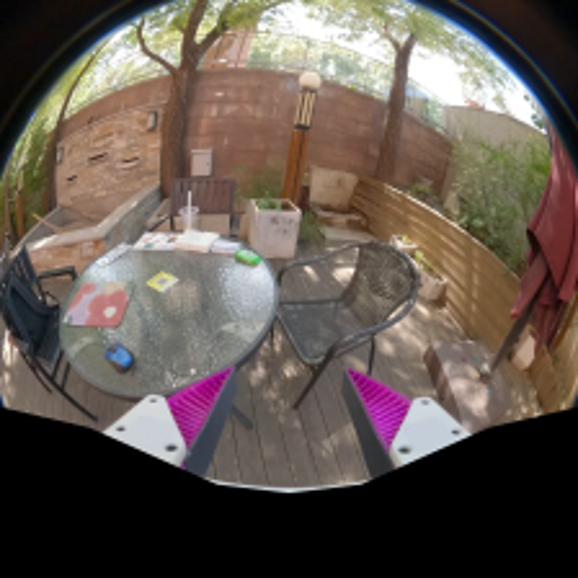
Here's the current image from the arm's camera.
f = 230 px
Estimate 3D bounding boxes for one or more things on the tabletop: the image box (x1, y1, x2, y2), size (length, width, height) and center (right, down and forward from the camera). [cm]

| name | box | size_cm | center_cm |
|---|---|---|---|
| blue computer mouse | [106, 343, 134, 372] | [7.8, 5.0, 3.2] | [-37.9, 15.6, 37.7] |

